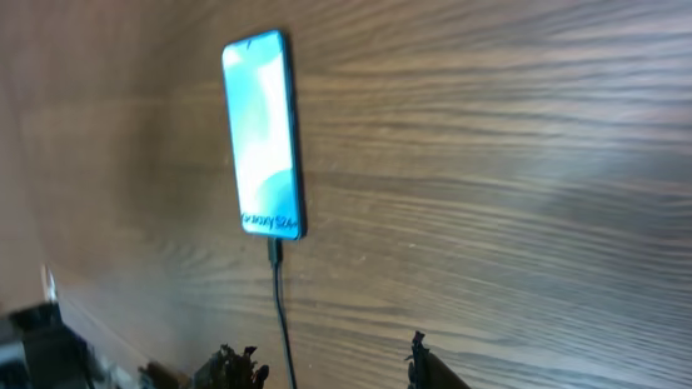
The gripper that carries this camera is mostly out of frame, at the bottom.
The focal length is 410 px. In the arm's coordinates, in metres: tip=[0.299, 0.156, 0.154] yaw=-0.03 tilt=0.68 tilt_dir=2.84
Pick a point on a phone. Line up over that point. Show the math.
Phone: pixel (258, 85)
Going straight down, the gripper lands at: (522, 227)
Offset right in the image ≈ -0.201 m
Offset up in the image ≈ 0.081 m
Image right, in the arm's axes = (cos(yaw), sin(yaw)) = (cos(-0.03), sin(-0.03)) = (1.000, -0.030)
Image up, in the arm's axes = (-sin(yaw), cos(yaw)) = (0.030, 1.000)
Move = offset right × image right + offset up × image up = -0.201 × (1.000, -0.030) + 0.081 × (0.030, 1.000) = (-0.199, 0.087) m
Goal = tip + move = (0.299, 0.156) + (-0.199, 0.087) = (0.100, 0.243) m
Distance to move = √((-0.199)² + 0.087²) = 0.217 m
Lined up to begin with (within 0.02 m)? 0.217 ≥ 0.02, so no
